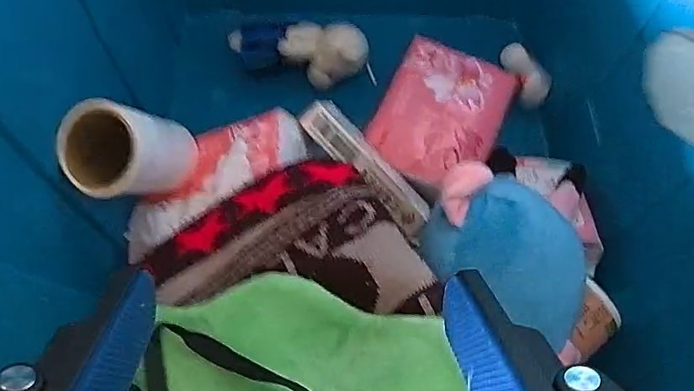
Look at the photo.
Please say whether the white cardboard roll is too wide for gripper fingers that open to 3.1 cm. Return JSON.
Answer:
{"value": true}
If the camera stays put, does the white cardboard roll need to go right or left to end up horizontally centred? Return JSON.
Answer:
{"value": "right"}
